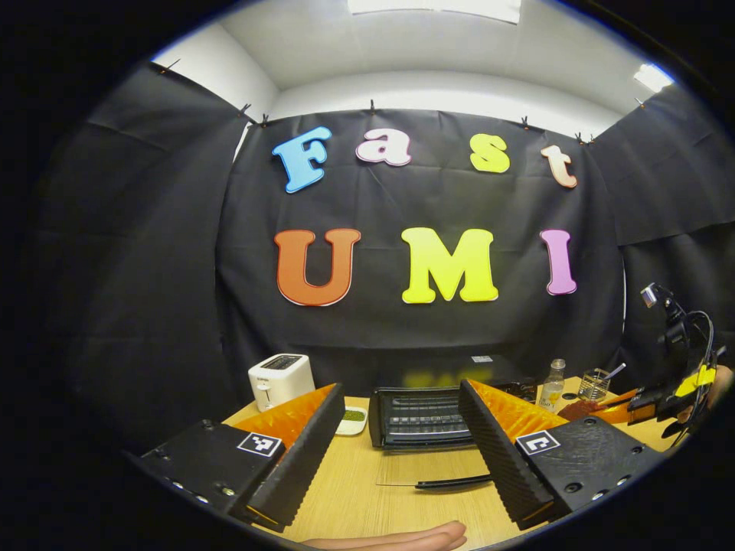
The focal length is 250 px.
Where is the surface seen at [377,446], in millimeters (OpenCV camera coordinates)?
(4, 396, 386)

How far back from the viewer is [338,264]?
0.811 metres

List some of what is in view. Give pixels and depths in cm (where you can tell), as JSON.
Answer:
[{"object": "door handle", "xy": [452, 482]}, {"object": "small dish", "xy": [353, 419], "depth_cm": 51.9}, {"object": "food", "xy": [576, 409]}, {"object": "oven", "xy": [418, 417], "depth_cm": 47.4}]

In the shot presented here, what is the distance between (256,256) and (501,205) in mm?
944

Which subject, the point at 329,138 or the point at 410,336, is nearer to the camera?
the point at 410,336

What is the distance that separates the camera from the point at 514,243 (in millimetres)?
775

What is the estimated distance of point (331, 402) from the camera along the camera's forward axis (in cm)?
11.9

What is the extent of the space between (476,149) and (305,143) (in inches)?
29.02

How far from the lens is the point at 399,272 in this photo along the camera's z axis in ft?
2.593

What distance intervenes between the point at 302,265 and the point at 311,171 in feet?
1.413

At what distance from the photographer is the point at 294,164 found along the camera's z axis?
34.92 inches

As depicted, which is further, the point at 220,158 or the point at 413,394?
the point at 220,158

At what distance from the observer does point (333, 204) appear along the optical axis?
0.859m

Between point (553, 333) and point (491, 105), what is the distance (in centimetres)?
133.8

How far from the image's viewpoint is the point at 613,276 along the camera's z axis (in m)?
0.640

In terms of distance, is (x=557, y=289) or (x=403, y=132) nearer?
(x=557, y=289)

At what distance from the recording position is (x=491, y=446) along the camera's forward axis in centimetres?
6.8

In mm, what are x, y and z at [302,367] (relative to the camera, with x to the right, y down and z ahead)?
(-188, 288, 624)
